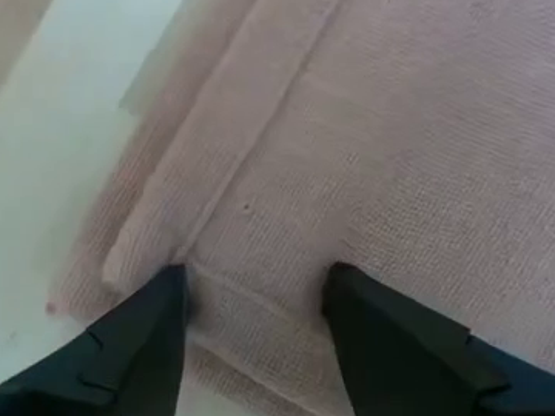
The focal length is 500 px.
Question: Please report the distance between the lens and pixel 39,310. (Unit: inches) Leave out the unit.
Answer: 4.2

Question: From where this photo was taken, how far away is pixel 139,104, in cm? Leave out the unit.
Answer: 10.6

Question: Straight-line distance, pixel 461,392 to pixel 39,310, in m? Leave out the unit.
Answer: 0.086

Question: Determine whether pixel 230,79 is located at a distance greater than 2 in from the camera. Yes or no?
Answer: Yes

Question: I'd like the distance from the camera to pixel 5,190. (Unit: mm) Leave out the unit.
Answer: 105

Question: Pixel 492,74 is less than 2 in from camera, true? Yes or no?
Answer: No

